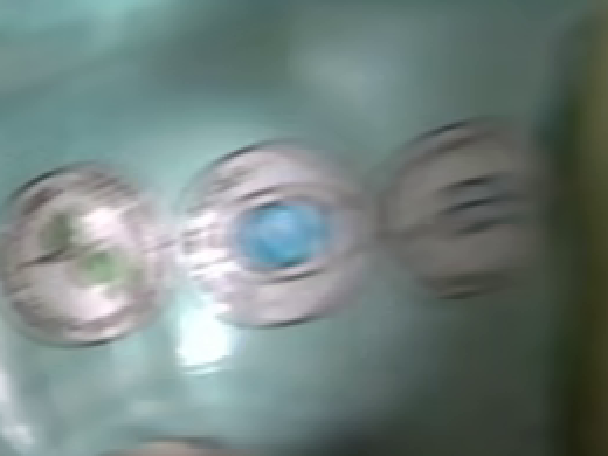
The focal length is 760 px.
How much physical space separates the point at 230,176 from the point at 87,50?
16mm

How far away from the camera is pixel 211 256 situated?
0.198 feet

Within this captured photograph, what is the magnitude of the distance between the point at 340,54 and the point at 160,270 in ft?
0.073

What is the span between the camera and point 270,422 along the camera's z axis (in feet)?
0.205

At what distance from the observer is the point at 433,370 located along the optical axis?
6.5cm

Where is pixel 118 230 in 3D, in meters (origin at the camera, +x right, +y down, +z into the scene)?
(-0.015, 0.000, 0.059)

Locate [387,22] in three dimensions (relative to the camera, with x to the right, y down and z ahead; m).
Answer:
(0.006, -0.016, 0.064)

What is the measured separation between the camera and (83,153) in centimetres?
5.9

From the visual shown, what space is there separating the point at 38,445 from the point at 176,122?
29mm

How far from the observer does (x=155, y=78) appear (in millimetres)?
61

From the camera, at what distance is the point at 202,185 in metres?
0.060

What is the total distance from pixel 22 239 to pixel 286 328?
0.022 metres

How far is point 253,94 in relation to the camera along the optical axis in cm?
6.1

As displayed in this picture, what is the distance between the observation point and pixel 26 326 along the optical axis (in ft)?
0.192

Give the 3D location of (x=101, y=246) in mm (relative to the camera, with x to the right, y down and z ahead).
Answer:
(-16, 1, 59)

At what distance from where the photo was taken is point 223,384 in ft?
0.203
